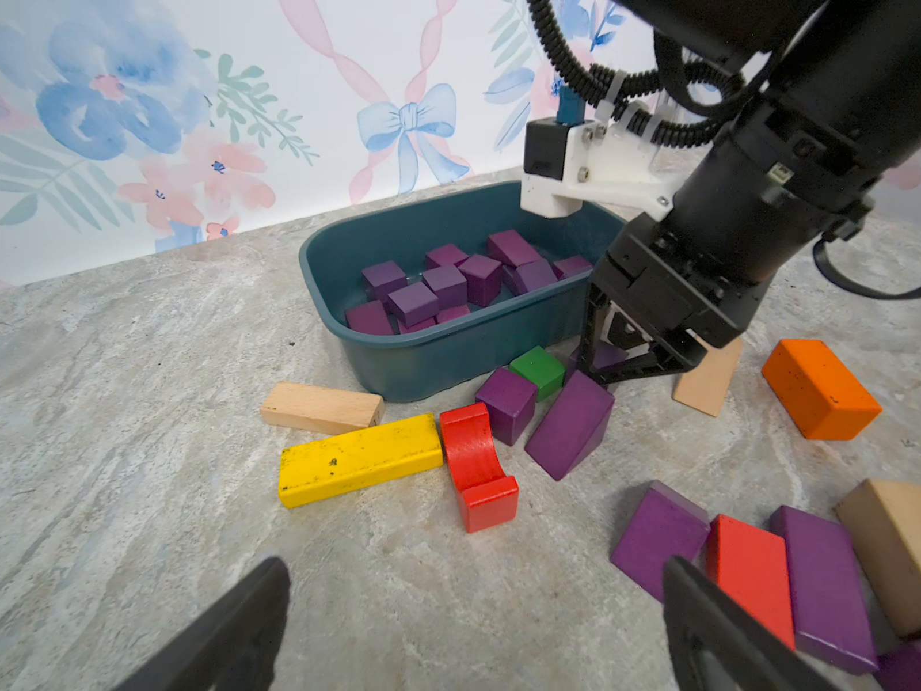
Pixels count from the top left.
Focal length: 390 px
Input: During a right-to-left gripper sweep in the camera's view, is the purple wedge at column 569, row 425 reached after or before the gripper's present spot?
A) before B) after
Output: A
Input: With y measured upward from the image's bottom edge, which of the purple wedge at column 569, row 425 or the purple bricks at column 445, row 281 comes first when sorting by y descending?
A) the purple bricks B) the purple wedge
Output: A
Input: If the photo were a map with north at the top, would the purple wedge at column 569, row 425 be south of the purple bricks at column 445, row 281?
A) yes B) no
Output: A
Input: From the camera's view, which side of the gripper, right or left, is the same side the green cube at column 540, row 370 is on?
A) left B) right
Output: B
